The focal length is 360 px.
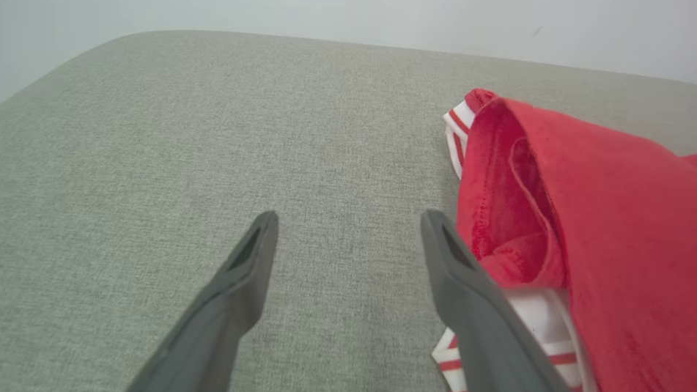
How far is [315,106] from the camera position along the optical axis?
27.5 cm

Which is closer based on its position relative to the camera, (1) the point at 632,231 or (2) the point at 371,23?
(1) the point at 632,231

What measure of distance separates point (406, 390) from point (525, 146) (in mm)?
130

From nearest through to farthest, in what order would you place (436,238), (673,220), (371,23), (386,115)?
(436,238) → (673,220) → (386,115) → (371,23)

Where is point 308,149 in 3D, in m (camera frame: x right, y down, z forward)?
(-0.026, -0.030, 0.234)

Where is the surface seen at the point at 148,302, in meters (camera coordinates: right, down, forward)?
(-0.091, 0.048, 0.156)

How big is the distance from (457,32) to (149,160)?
53.7cm

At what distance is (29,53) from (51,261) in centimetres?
71.1

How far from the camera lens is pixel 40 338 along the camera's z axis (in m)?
0.14

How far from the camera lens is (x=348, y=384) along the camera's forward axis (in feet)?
0.46

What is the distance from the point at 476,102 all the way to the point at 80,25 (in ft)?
2.34

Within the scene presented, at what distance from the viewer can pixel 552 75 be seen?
1.224 ft

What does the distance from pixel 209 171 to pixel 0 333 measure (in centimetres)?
12.4

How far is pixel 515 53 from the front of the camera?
0.60 meters

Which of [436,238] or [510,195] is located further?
[510,195]

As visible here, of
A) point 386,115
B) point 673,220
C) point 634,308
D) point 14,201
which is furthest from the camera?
point 386,115

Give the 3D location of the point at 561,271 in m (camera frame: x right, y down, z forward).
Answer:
(0.086, 0.030, 0.139)

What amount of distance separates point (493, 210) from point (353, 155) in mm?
95

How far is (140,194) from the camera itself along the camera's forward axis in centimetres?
20.0

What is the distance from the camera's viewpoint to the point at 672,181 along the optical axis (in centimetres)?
16.9

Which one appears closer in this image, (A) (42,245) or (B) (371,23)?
(A) (42,245)

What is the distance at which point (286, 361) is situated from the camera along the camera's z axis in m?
0.14

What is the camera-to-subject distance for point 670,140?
0.28 meters
